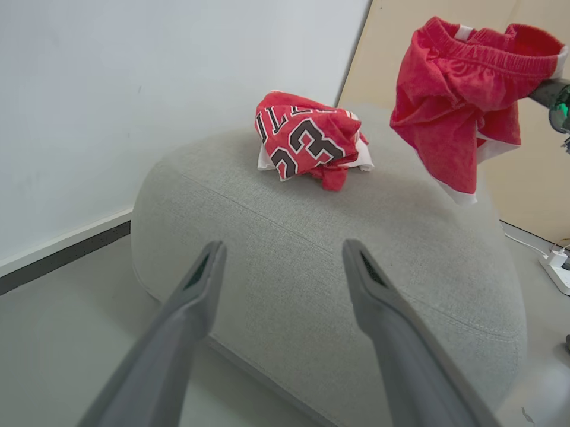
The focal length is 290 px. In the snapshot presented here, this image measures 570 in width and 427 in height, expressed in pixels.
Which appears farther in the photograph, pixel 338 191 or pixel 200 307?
pixel 338 191

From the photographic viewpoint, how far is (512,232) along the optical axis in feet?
4.376

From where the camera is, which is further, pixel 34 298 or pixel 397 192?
pixel 34 298

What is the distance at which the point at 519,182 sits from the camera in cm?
123.6

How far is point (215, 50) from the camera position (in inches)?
27.98

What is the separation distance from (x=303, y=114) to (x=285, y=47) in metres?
0.745

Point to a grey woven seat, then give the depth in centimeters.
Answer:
(313, 266), 32.7 centimeters

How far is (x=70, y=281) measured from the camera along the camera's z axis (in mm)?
553

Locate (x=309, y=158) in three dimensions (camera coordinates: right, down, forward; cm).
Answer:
(2.9, -6.5, 34.6)

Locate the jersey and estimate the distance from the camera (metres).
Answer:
[310,143], 0.339 metres

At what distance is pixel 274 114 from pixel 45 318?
1.728 feet

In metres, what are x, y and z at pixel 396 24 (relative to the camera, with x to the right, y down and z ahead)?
(0.457, -0.773, 1.198)

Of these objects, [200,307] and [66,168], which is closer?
[200,307]

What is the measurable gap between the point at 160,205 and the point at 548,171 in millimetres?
1467

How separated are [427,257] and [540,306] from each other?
3.156 ft

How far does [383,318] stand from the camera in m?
0.072

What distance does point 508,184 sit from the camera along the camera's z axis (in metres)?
1.264

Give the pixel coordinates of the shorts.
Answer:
[458, 101]

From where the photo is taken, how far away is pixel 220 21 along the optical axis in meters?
0.680

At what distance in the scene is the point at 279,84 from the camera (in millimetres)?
1040
